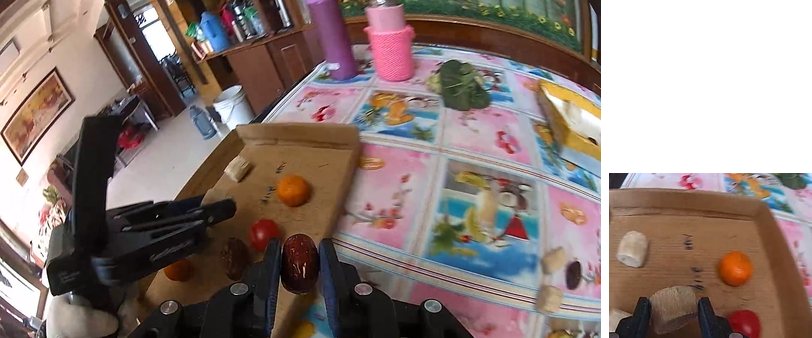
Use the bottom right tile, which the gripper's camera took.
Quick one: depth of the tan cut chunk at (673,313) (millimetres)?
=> 107 mm
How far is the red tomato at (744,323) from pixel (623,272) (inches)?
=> 4.8 in
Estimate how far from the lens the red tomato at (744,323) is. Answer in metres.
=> 0.133 m
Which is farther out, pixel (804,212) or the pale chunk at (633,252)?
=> Pixel (804,212)
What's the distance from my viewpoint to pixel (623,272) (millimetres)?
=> 164 mm
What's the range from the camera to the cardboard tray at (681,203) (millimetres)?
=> 213 mm
